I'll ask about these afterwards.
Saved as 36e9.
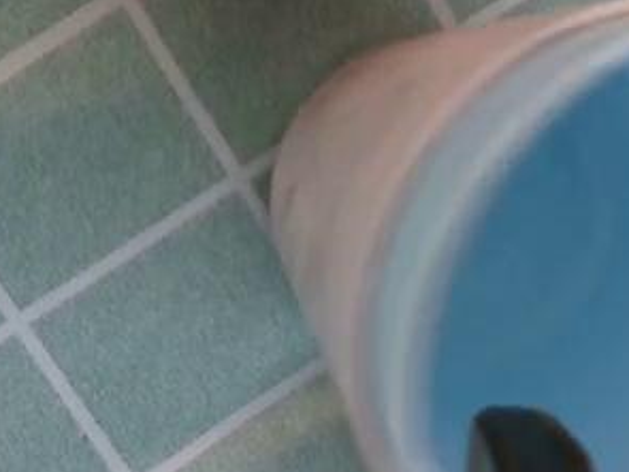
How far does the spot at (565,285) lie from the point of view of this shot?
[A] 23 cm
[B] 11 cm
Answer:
A
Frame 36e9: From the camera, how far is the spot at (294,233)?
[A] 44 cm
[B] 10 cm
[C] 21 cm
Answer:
C
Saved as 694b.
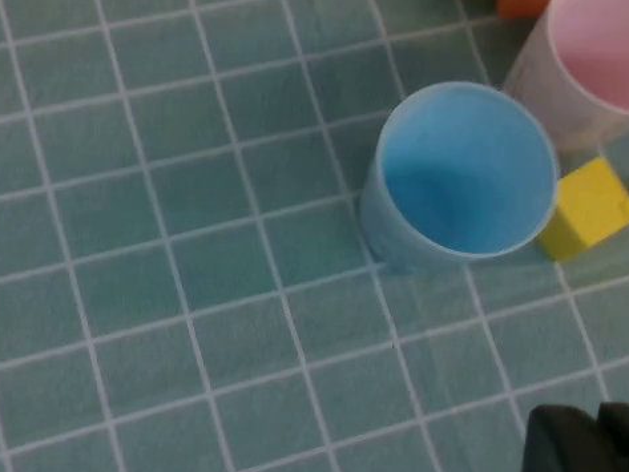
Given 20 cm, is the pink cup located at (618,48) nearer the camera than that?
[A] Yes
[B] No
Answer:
B
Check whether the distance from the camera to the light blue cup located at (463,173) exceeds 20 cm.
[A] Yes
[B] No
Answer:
A
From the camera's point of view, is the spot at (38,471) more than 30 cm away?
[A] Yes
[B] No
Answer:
A
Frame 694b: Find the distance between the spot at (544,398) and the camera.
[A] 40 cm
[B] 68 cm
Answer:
A
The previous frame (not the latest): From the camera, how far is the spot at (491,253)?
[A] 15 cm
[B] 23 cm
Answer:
B
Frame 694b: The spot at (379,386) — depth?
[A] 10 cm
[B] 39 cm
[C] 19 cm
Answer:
B
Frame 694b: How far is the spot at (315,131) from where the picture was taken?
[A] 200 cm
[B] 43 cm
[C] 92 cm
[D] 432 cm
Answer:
B
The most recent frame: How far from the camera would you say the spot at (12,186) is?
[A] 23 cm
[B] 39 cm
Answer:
B
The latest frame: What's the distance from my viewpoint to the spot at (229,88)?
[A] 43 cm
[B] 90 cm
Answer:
A
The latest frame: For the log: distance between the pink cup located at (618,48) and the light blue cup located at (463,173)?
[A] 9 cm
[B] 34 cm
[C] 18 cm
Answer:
A
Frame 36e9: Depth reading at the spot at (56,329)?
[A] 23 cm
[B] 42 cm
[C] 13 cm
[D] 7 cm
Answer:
A
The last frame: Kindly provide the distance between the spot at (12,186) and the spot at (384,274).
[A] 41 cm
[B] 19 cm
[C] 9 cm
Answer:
B
